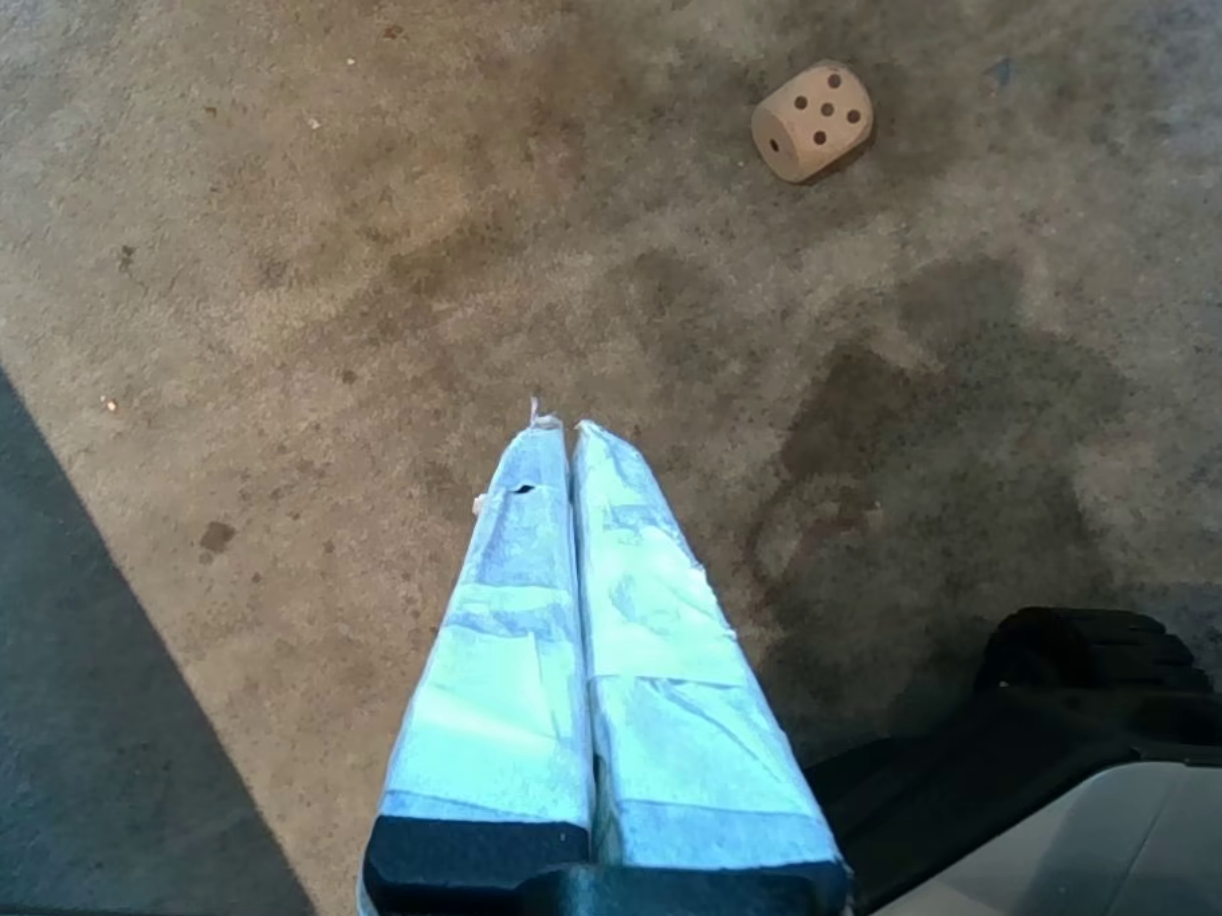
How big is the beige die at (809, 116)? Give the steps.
Physical size ≈ 5.2 cm
Edges: (786, 81), (838, 158)
Size in the image = √((838 − 786)² + (158 − 81)²) = 93 px
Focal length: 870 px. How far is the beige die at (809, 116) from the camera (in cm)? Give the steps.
Depth = focal length × physical size ÷ size in the image = 870 × 5.2 ÷ 93 = 48.6 cm
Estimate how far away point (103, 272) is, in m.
0.560
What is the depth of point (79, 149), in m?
0.549
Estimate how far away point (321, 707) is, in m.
0.599
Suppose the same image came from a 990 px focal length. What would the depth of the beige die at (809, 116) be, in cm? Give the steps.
Depth = focal length × physical size ÷ size in the image = 990 × 5.2 ÷ 93 = 55.4 cm
